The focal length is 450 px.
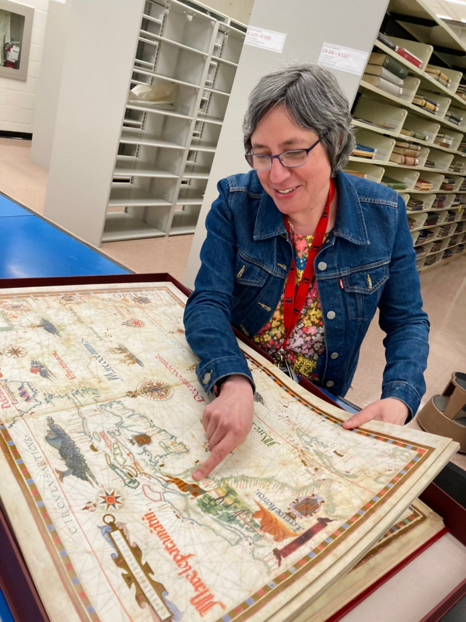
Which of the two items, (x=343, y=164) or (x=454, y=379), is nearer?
(x=343, y=164)

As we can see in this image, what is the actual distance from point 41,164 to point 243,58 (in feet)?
13.2

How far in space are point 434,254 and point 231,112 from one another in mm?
4198

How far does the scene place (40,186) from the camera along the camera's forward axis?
208 inches

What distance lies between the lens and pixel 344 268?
1139 millimetres

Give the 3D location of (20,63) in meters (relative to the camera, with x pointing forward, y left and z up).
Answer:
(6.52, 3.04, 3.55)

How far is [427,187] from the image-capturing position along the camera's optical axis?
473 cm

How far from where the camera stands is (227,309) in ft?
3.41

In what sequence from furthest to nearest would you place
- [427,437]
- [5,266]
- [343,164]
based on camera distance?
[5,266], [343,164], [427,437]

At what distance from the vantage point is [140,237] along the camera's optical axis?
4.53 metres

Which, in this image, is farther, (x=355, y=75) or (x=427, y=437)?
(x=355, y=75)

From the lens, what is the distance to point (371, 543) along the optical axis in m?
0.54

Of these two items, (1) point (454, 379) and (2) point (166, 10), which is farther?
(2) point (166, 10)

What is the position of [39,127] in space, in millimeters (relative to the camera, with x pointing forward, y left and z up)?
(5941, 2526, 2391)

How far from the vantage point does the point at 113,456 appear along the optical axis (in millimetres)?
608

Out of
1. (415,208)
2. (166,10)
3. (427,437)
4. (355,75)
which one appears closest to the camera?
(427,437)

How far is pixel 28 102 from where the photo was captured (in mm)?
6867

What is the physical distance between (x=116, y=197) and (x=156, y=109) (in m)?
0.90

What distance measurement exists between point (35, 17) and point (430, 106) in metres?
5.58

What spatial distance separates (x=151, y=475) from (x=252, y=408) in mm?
216

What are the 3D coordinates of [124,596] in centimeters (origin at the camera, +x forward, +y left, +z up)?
(44, 11, -28)

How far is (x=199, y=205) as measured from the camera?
5.57 metres

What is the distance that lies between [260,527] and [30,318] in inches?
22.4
